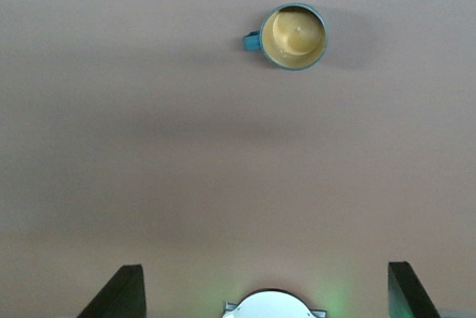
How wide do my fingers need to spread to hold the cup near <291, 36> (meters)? 0.092 m
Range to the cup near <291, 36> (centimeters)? 59.2 cm
